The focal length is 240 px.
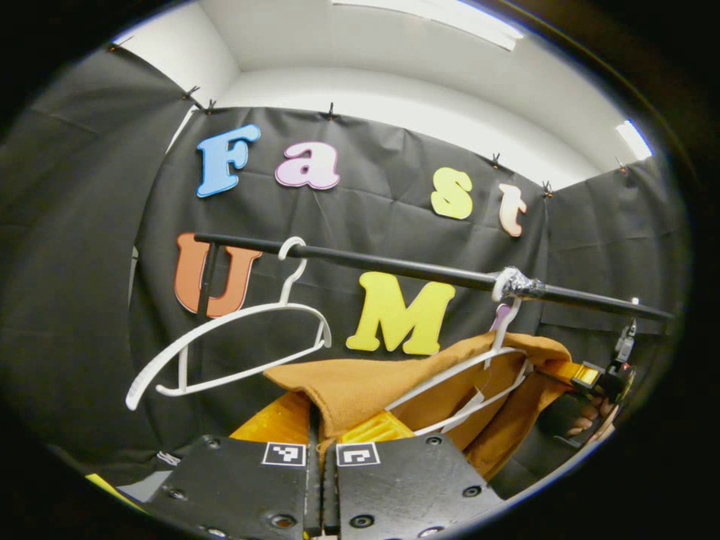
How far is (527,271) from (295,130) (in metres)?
1.093

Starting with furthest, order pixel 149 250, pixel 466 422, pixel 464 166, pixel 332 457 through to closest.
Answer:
pixel 464 166 → pixel 149 250 → pixel 466 422 → pixel 332 457

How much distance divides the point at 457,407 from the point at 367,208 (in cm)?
64.6

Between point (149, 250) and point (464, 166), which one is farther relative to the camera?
point (464, 166)

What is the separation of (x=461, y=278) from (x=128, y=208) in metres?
0.898

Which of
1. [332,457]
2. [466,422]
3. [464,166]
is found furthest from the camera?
[464,166]

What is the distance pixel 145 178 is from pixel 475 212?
117.5 centimetres

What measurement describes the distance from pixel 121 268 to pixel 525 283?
37.31 inches

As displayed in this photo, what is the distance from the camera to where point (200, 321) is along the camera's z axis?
29.9 cm

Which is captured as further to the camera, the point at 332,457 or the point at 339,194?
the point at 339,194

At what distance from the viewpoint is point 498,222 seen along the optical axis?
0.806m

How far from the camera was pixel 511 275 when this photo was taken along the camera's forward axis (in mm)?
181

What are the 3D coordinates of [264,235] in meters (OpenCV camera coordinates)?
(-0.272, -0.113, 0.654)

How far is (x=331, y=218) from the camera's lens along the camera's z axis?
0.695 metres

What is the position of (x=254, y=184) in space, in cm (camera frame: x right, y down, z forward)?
(-32.0, -30.6, 66.4)

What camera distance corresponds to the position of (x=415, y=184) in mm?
762

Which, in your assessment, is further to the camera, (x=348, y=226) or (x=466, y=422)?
(x=348, y=226)

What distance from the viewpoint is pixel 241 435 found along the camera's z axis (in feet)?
0.211

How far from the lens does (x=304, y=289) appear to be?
651 mm

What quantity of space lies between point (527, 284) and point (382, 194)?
630mm

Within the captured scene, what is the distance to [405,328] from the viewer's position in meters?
0.694

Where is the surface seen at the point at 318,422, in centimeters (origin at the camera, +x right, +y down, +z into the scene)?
(-1.6, 7.5, 8.4)

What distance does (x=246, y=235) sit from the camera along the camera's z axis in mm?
645
